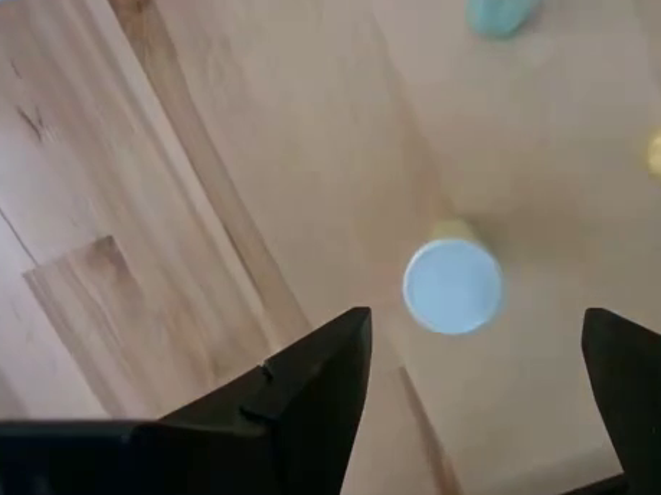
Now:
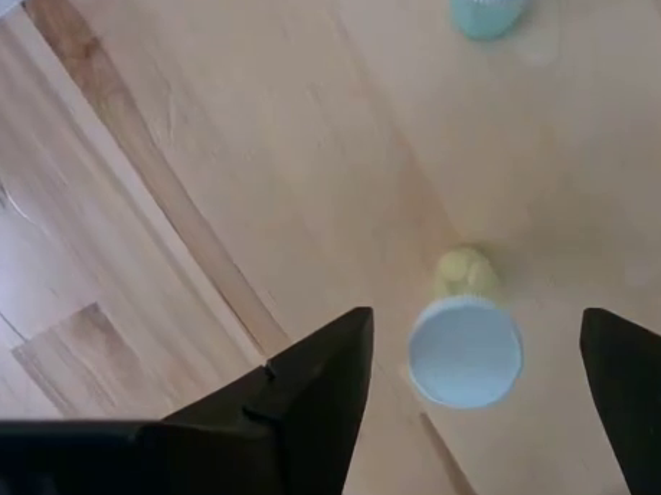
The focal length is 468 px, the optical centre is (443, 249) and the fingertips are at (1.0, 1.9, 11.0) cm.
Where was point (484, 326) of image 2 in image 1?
[471, 263]
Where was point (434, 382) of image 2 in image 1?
[424, 305]
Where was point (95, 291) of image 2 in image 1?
[112, 223]
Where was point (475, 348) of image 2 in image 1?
[463, 281]
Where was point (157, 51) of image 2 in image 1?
[204, 13]
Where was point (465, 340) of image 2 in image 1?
[455, 273]
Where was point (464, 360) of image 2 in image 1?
[452, 290]
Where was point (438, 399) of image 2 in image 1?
[426, 320]
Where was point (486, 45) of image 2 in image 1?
[493, 43]
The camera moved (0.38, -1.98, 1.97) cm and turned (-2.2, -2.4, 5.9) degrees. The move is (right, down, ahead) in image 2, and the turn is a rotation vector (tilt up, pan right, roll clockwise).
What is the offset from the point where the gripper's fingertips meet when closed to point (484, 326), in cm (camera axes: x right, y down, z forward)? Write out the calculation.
In image 1: (471, 263)
Lens distortion: small
Without the rotation = (471, 263) rotated by (2.2, 2.4, -5.9) degrees = (491, 241)
Parallax in y = 241 - 326 = -85 px
Pixels from centre = 241 - 249 = -8 px
Depth = (focal length × move down - pixels from centre × move ahead) / parallax = (468 × (-1.98) - (-8) × 1.97) / (-85) = (-926.64 - (-15.76)) / (-85) = -910.88 / (-85) = 10.7 cm
Right of the camera = (x - centre x) × depth / focal length = (484 - 443) × 10.7 / 468 = 0.9 cm
Down from the camera = (y - centre y) × depth / focal length = (326 - 249) × 10.7 / 468 = 1.8 cm
From the fingertips = (right, down, depth) - fingertips = (0.9, 1.8, 10.7) - (1.0, 1.9, 11.0) = (-0.1, -0.1, -0.3) cm
If I closed now, would that point be between the fingertips? yes
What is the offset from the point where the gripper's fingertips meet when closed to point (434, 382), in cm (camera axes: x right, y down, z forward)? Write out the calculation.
In image 1: (424, 305)
Lens distortion: small
Without the rotation = (424, 305) rotated by (2.2, 2.4, -5.9) degrees = (449, 287)
Parallax in y = 287 - 382 = -95 px
Pixels from centre = 287 - 249 = 38 px
Depth = (focal length × move down - pixels from centre × move ahead) / parallax = (468 × (-1.98) - 38 × 1.97) / (-95) = (-926.64 - 74.86) / (-95) = -1001.5 / (-95) = 10.5 cm
Right of the camera = (x - centre x) × depth / focal length = (434 - 443) × 10.5 / 468 = -0.2 cm
Down from the camera = (y - centre y) × depth / focal length = (382 - 249) × 10.5 / 468 = 3.0 cm
From the fingertips = (right, down, depth) - fingertips = (-0.2, 3.0, 10.5) - (1.0, 1.9, 11.0) = (-1.2, 1.1, -0.5) cm
If I closed now, would that point be between the fingertips? yes
